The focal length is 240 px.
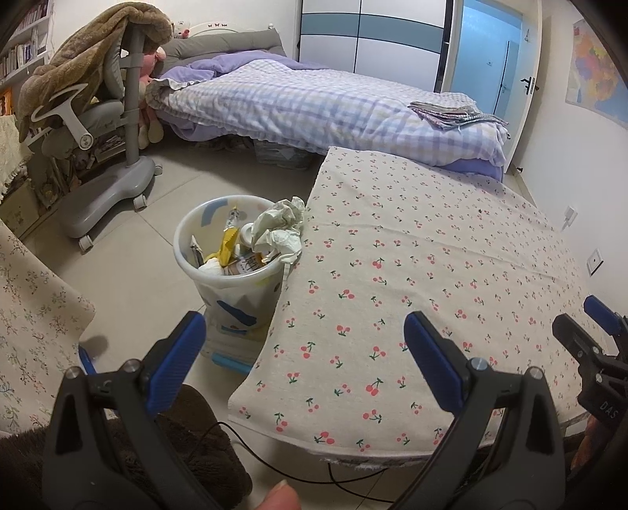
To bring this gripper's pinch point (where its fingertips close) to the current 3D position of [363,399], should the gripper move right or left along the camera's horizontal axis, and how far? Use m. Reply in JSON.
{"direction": "right", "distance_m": 0.053}

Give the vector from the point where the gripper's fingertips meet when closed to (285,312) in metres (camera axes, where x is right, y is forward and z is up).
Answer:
(-0.021, 0.126, -0.037)

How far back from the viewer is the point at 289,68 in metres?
1.206

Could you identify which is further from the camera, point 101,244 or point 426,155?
point 101,244

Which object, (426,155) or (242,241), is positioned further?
(426,155)

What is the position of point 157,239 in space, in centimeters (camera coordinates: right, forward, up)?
(-52.0, 74.2, 2.5)

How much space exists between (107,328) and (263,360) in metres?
0.597

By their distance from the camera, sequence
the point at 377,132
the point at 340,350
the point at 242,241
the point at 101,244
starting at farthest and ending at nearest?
the point at 101,244, the point at 377,132, the point at 242,241, the point at 340,350

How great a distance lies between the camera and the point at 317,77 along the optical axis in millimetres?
1064

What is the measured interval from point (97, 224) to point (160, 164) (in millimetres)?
538

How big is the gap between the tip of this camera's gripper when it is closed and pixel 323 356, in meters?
0.112

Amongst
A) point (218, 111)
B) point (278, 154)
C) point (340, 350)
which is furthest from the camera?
point (278, 154)

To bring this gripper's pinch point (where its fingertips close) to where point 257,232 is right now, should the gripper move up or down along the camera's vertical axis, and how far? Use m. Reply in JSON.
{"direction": "up", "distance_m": 0.056}

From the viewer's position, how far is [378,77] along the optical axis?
1942 millimetres

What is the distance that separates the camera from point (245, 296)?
0.332 metres

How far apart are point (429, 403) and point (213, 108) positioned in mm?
1142

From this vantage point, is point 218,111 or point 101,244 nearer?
point 101,244

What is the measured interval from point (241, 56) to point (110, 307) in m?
1.592

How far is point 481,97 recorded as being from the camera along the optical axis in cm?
248.2

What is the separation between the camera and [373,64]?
187.5 cm

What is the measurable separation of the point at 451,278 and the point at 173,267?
0.716 metres

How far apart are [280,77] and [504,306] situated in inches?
48.91

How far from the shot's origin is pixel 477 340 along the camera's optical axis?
0.711 feet

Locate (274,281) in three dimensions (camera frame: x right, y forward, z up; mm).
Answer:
(-43, 342, -50)

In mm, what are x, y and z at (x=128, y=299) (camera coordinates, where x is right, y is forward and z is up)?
(-525, 567, -156)

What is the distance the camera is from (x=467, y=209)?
41.1 centimetres

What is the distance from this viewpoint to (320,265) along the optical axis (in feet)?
0.997
